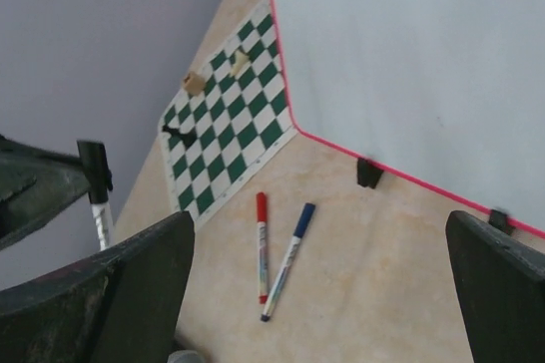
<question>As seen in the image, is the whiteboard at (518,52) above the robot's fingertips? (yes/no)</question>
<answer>Yes.</answer>
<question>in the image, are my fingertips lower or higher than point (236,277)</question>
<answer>Higher.</answer>
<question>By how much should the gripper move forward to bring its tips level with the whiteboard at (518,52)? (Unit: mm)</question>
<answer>~153 mm.</answer>
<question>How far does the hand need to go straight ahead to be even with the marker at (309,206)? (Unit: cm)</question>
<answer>~20.2 cm.</answer>
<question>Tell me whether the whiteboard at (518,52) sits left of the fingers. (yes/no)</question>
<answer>No.</answer>
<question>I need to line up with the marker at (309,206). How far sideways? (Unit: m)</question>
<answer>0.022 m to the left.</answer>
